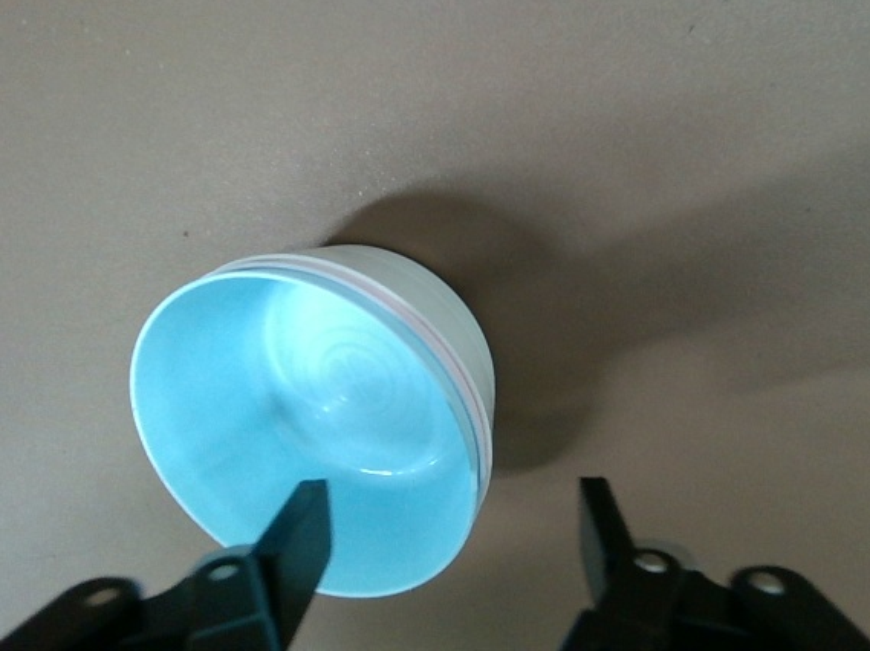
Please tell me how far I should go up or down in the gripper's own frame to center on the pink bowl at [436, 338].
up 1.8 in
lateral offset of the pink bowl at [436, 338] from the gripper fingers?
left 0.2 in
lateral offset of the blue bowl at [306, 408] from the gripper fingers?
left 2.4 in
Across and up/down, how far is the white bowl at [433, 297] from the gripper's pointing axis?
left 0.3 in, up 2.1 in
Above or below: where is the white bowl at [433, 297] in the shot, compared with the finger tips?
above
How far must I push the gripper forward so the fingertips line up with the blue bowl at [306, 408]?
2.6 in
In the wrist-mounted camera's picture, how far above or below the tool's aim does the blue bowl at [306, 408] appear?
up 0.2 in
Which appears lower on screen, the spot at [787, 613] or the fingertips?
the spot at [787, 613]
